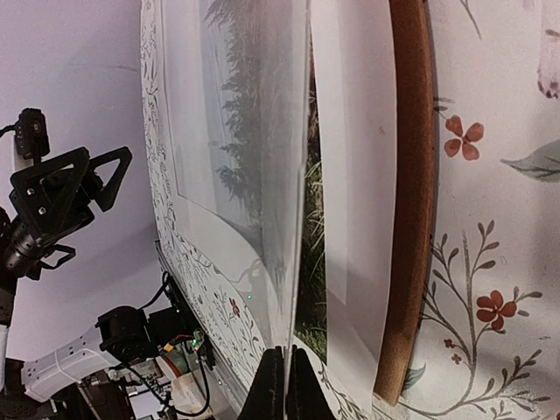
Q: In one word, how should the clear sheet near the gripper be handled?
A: Gently
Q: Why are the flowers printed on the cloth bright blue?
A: They aren't blue; they're reddish.
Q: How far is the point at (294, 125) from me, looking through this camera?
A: roughly 11.7 centimetres
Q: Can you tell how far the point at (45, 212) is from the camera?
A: roughly 20.0 centimetres
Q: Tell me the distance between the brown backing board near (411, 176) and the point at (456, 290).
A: roughly 3.8 centimetres
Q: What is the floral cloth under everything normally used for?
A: It is normally used to cover and protect a table while making it look nice.
